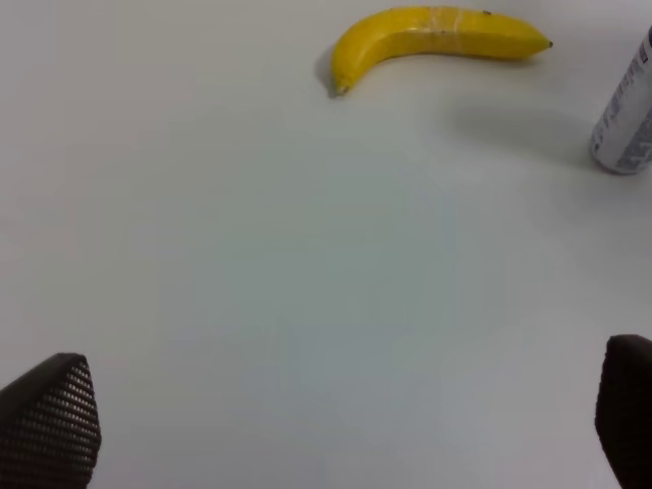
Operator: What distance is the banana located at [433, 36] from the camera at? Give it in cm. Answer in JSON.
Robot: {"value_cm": 49.0}
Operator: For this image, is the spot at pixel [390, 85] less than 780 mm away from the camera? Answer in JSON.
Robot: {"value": true}
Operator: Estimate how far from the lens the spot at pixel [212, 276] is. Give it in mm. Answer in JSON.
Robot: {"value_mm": 396}
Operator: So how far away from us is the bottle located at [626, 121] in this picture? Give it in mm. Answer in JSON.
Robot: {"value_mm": 420}
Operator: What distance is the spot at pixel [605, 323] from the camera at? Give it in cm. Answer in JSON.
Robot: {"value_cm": 38.7}
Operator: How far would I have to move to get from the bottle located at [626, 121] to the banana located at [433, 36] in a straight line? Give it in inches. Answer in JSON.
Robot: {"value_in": 6.2}
